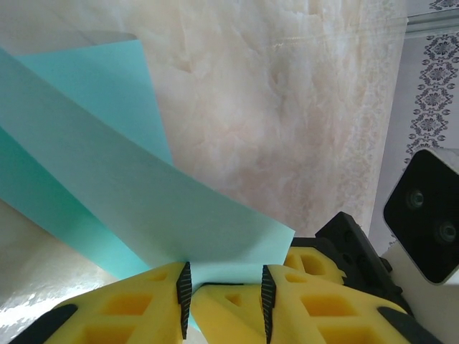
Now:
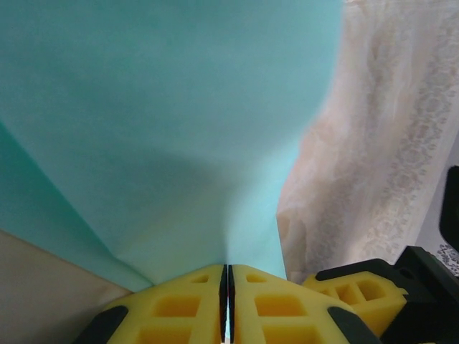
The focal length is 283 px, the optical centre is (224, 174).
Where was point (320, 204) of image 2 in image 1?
[249, 189]
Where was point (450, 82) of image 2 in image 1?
[360, 99]
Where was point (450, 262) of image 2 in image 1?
[398, 256]
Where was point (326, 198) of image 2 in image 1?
[254, 185]
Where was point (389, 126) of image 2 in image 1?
[304, 132]
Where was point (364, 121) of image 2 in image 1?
[277, 127]
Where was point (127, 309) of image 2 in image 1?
on the gripper
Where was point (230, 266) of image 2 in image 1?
on the gripper
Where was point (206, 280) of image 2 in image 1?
on the gripper
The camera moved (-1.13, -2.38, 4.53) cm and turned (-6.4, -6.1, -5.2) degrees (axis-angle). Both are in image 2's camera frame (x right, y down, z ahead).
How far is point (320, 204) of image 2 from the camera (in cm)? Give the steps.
Same point in image 1: (249, 189)
Lens distortion: small
With the camera's turn undone = (249, 189) rotated by (6.4, 6.1, 5.2) degrees = (280, 161)
Disparity in y = 161 - 204 = -43 px
Pixels from centre = 161 - 174 = -13 px
Depth = (focal length * move down - pixels from centre * move ahead) / disparity = (283 * (-2.38) - (-13) * 4.53) / (-43) = (-673.54 - (-58.89)) / (-43) = -614.65 / (-43) = 14.3 cm
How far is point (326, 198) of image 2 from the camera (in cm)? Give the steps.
Same point in image 1: (254, 185)
Lens distortion: small
With the camera's turn undone = (254, 185) rotated by (6.4, 6.1, 5.2) degrees = (285, 157)
Disparity in x = 285 - 326 = -41 px
Pixels from centre = 285 - 224 = 61 px
Depth = (focal length * move right - pixels from centre * move ahead) / disparity = (283 * (-1.13) - 61 * 4.53) / (-41) = (-319.79 - 276.33) / (-41) = -596.12 / (-41) = 14.5 cm
